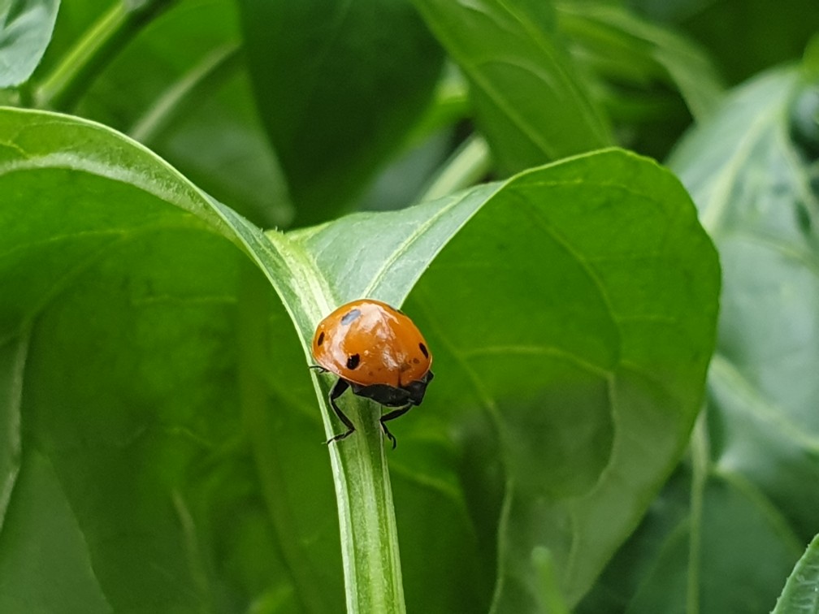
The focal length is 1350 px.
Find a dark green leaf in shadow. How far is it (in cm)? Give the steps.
Pixel: (538, 364)
Edges: (502, 609), (568, 161)
Apparent size = sqrt((568 - 502)**2 + (609 - 161)**2) = 453 px
Real size ~ 2.4 cm
Depth = focal length * real size / apparent size = 1350 * 2.4 / 453 = 7.2 cm
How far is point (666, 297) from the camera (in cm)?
7.0
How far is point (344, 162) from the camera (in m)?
0.091
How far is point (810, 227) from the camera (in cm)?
9.3
